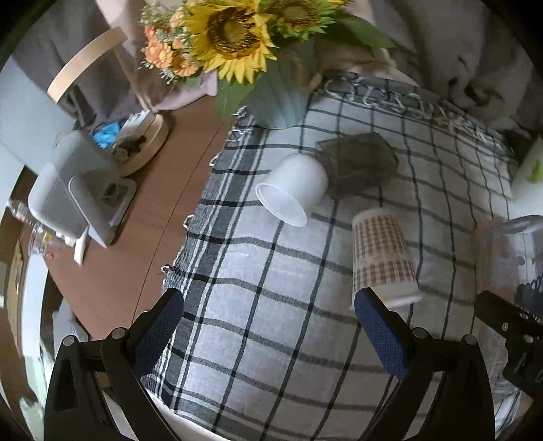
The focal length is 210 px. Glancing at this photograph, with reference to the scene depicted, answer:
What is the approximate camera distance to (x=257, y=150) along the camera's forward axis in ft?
1.025

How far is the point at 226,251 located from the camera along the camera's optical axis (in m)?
0.256

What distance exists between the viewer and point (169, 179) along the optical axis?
0.337 metres

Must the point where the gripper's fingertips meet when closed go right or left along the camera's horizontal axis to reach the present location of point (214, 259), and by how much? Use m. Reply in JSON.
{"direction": "left", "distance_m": 0.068}

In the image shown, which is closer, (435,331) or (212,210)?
(435,331)

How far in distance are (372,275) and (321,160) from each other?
0.138m

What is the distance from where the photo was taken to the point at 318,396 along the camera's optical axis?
0.172 meters

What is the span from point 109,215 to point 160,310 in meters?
0.359

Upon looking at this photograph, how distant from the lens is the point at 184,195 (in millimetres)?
314

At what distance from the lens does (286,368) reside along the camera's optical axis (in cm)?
19.2

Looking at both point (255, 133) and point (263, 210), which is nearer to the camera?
point (263, 210)

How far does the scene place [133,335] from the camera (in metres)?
0.062

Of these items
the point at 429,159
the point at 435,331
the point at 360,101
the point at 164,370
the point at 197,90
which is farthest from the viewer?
the point at 197,90

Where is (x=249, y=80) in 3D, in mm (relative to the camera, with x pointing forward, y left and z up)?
(161, 19, 143)

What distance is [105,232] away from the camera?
27.7 cm

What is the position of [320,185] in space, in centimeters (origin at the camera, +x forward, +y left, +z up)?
(21.8, -5.6, 4.9)

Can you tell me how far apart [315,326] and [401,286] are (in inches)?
4.08

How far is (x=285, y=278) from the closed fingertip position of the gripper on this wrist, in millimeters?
105

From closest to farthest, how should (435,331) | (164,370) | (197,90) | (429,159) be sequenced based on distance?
(435,331) → (164,370) → (429,159) → (197,90)

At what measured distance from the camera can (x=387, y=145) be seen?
21.7 centimetres

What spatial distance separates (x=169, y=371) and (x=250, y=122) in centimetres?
42.1

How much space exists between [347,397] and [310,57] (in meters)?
0.418

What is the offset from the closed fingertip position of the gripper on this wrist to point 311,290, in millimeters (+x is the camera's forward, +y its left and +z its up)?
(91, -47, -31)

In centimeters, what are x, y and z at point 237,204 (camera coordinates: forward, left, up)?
(28.1, 4.3, 3.5)

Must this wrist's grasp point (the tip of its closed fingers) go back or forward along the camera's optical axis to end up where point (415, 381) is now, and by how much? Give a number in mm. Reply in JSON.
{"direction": "back", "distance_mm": 91}

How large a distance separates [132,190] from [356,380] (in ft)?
1.541

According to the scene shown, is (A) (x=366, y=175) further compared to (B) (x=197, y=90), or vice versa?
(B) (x=197, y=90)
